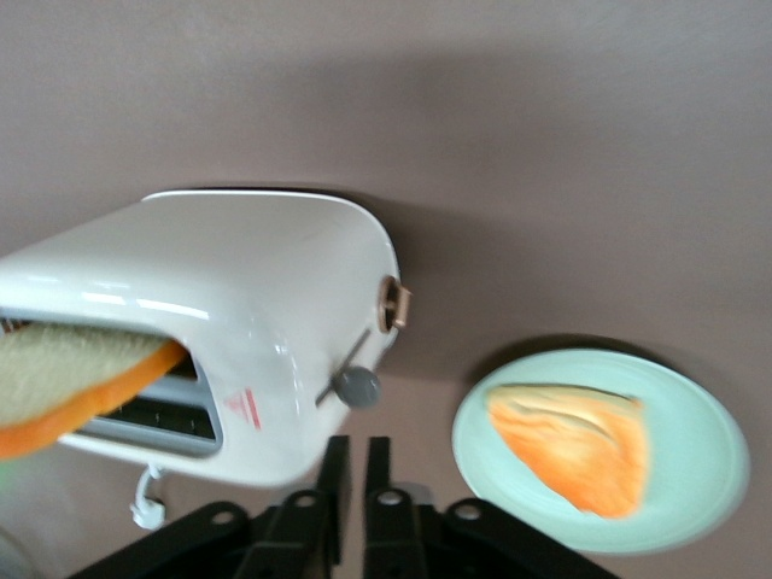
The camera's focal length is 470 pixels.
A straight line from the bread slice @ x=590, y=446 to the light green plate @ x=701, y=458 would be 0.092 m long.
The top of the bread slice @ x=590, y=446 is 0.049 m above the table.
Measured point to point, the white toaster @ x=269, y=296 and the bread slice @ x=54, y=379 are 0.101 m apart.
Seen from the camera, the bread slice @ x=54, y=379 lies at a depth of 0.205 m.
